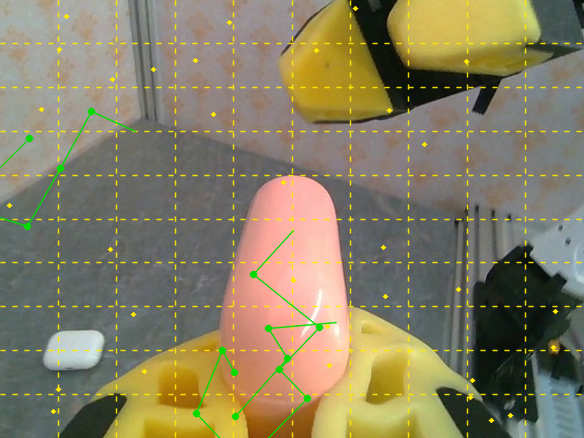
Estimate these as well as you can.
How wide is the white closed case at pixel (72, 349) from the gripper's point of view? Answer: 4.3 cm.
